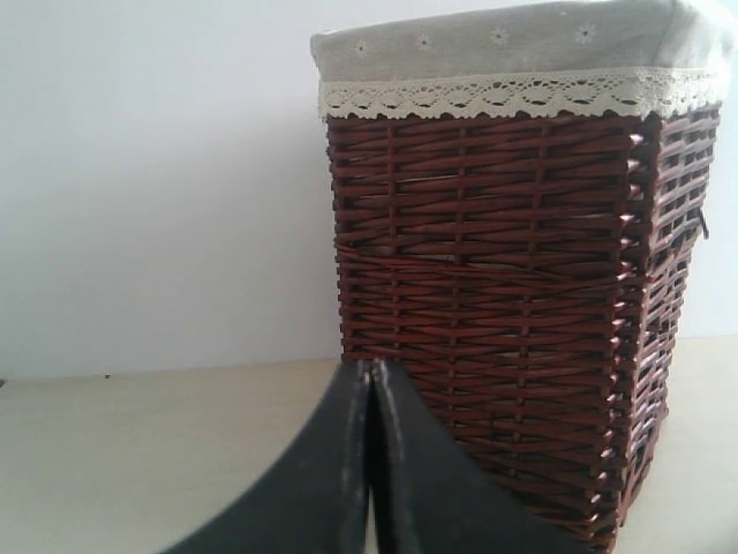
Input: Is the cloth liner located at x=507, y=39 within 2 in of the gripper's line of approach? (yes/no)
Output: no
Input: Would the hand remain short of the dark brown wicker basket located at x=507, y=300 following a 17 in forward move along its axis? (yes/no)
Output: no
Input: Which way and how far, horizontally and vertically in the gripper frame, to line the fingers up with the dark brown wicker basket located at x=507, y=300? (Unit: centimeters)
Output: right: 8.9 cm, then down: 8.7 cm
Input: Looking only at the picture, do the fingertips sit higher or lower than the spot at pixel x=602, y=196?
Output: lower
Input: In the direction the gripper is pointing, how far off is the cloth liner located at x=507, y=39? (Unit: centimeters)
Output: roughly 24.3 cm
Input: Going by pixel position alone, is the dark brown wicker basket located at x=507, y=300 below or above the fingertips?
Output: above
